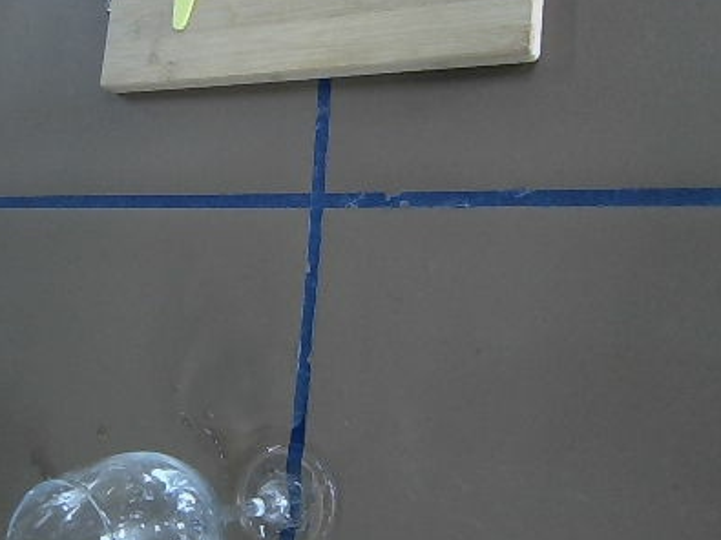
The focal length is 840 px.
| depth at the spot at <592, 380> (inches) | 18.5 |
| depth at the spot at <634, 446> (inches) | 18.1 |
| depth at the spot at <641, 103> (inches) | 18.7 |
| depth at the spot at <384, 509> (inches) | 20.1 |
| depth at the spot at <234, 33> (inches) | 22.7 |
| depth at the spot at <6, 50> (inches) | 27.6 |
